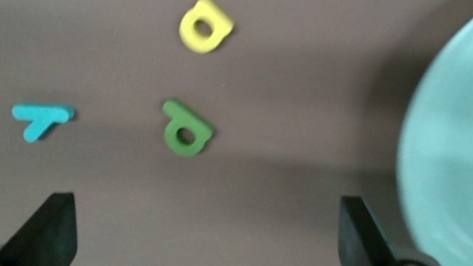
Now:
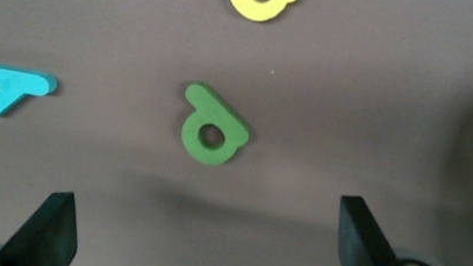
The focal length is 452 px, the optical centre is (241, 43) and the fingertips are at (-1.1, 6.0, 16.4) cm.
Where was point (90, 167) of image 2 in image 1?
[104, 170]
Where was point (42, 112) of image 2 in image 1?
[67, 133]
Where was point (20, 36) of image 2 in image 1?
[44, 81]
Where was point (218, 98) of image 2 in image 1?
[187, 108]
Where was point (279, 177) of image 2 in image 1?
[238, 159]
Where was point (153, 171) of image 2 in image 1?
[148, 167]
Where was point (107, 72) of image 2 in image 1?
[107, 99]
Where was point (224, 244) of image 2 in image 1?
[206, 213]
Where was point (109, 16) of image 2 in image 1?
[103, 59]
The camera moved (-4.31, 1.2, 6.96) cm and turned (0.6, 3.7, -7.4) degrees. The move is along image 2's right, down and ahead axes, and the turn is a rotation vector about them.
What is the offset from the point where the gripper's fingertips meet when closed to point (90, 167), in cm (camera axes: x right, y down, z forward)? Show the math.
In image 1: (104, 170)
Lens distortion: small
Without the rotation = (104, 170) rotated by (-0.6, -3.7, 7.4) degrees = (55, 157)
Disparity in x = 55 - 90 = -35 px
Pixels from centre = 55 - 241 = -186 px
Depth = (focal length * move right - pixels from centre * move ahead) / disparity = (452 * (-4.31) - (-186) * 6.96) / (-35) = (-1948.12 - (-1294.56)) / (-35) = -653.56 / (-35) = 18.7 cm
Right of the camera = (x - centre x) * depth / focal length = (90 - 241) * 18.7 / 452 = -6.2 cm
Down from the camera = (y - centre y) * depth / focal length = (167 - 43) * 18.7 / 452 = 5.1 cm
From the fingertips = (right, down, depth) - fingertips = (-6.2, 5.1, 18.7) - (-1.1, 6.0, 16.4) = (-5.1, -0.9, 2.3) cm
Between the fingers? no
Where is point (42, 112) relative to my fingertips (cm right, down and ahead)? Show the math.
In image 1: (67, 133)
Lens distortion: small
Without the rotation = (67, 133) rotated by (-0.6, -3.7, 7.4) degrees = (21, 115)
Disparity in x = 21 - 42 = -21 px
Pixels from centre = 21 - 241 = -220 px
Depth = (focal length * move right - pixels from centre * move ahead) / disparity = (452 * (-4.31) - (-220) * 6.96) / (-21) = (-1948.12 - (-1531.2)) / (-21) = -416.92 / (-21) = 19.9 cm
Right of the camera = (x - centre x) * depth / focal length = (42 - 241) * 19.9 / 452 = -8.8 cm
Down from the camera = (y - centre y) * depth / focal length = (112 - 43) * 19.9 / 452 = 3.0 cm
From the fingertips = (right, down, depth) - fingertips = (-8.8, 3.0, 19.9) - (-1.1, 6.0, 16.4) = (-7.7, -3.0, 3.5) cm
Between the fingers? no
